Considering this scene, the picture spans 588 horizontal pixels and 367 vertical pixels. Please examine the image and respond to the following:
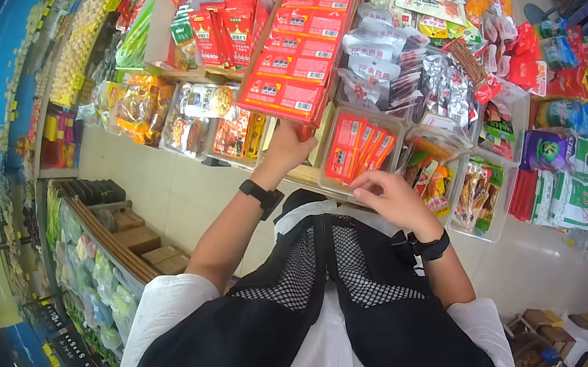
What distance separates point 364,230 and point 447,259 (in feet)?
0.52

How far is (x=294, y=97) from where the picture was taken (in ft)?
1.27

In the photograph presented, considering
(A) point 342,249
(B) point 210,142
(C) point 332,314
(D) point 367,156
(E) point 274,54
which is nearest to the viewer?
(C) point 332,314

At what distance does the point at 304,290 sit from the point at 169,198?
1.86m

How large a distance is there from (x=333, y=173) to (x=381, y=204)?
0.602 feet

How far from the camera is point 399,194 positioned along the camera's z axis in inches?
13.36

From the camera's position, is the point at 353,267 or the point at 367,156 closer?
the point at 353,267

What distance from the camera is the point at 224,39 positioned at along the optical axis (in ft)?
1.30

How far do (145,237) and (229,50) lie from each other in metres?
1.82

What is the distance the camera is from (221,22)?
0.36 meters

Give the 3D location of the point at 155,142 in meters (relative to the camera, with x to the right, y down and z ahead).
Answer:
(-0.414, -0.120, 0.626)

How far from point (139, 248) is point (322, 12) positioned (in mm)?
1843

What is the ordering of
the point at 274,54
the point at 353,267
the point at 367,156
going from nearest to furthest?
1. the point at 353,267
2. the point at 274,54
3. the point at 367,156

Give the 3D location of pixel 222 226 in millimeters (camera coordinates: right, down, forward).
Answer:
(-120, 72, 387)

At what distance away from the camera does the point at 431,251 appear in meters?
0.33

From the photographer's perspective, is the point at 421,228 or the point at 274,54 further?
the point at 274,54

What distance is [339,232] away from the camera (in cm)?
38.1

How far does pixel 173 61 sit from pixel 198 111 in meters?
0.14

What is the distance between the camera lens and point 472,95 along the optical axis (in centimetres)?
41.9

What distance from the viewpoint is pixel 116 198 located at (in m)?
1.86

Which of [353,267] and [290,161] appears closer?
[353,267]

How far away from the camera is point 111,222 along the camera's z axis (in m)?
1.60

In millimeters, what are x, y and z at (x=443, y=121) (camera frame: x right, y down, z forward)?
(280, -117, 381)
